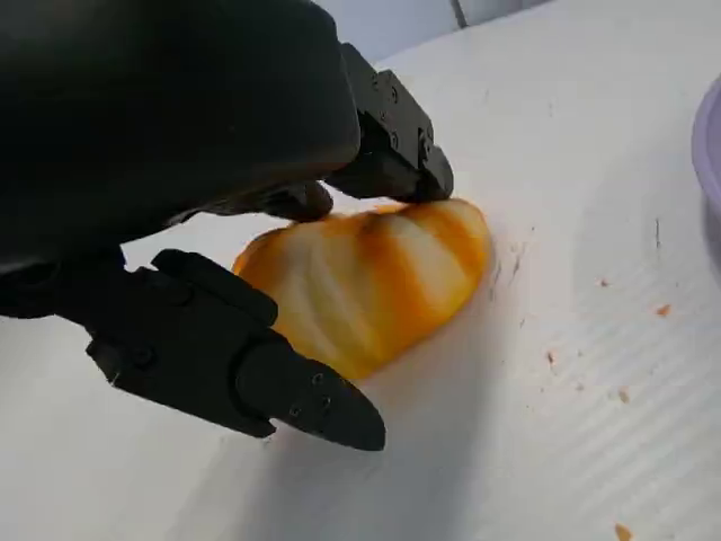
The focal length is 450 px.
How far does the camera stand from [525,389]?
0.124 m

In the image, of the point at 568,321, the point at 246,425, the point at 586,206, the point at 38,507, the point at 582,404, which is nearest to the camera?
the point at 246,425

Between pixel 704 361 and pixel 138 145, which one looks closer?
pixel 138 145

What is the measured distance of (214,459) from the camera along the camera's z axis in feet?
0.530

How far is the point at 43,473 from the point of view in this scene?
208 millimetres

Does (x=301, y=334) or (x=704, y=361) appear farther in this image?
(x=301, y=334)

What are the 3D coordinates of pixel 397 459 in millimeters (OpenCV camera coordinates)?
(9, 54, 127)

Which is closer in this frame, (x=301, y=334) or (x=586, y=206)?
(x=301, y=334)

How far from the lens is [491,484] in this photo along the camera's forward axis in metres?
0.110

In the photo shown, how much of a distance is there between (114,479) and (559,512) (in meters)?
0.171

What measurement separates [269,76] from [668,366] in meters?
0.114

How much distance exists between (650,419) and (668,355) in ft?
0.064

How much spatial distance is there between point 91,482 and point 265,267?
133 mm

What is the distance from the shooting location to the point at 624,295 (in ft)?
0.430

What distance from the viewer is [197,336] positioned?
85 millimetres

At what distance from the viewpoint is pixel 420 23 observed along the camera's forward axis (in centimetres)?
45.3

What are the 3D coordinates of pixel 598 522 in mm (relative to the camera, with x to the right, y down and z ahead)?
(49, 53, 93)

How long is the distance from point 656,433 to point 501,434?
0.036 meters

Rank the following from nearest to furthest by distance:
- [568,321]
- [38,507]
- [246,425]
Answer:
[246,425] → [568,321] → [38,507]

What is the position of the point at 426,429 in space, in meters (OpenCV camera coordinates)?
(0.017, 0.046, 0.130)

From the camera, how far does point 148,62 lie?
5.7 centimetres

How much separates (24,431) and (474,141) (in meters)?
0.302

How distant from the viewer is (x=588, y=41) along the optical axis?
0.273 meters
